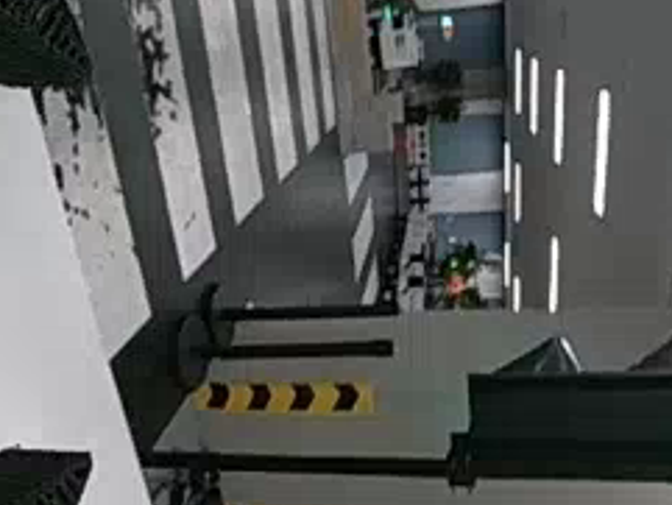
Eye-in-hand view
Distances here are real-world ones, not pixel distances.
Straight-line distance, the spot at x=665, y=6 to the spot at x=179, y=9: 3.52 m.
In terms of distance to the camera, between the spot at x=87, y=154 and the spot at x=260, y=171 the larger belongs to the spot at x=260, y=171.
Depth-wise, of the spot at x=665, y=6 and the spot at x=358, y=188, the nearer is the spot at x=665, y=6.
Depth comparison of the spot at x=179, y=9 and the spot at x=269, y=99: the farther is the spot at x=269, y=99.
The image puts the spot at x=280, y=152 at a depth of 4.19 m.
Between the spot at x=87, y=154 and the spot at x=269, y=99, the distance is 2.19 m.
